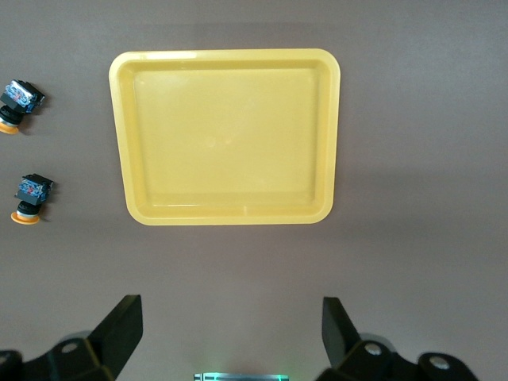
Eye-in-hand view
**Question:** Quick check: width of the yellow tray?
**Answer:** 13.1 inches

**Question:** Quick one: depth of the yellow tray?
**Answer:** 19.3 inches

